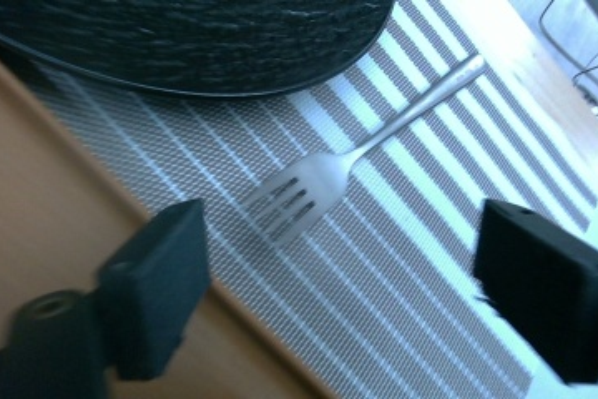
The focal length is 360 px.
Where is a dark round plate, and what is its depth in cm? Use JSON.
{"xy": [190, 34], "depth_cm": 12.8}
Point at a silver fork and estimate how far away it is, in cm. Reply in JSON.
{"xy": [304, 192], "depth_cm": 14.4}
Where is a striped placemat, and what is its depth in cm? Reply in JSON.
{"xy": [422, 273], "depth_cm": 16.0}
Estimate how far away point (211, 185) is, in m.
0.130
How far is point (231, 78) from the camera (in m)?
0.123
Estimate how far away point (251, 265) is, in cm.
12.9
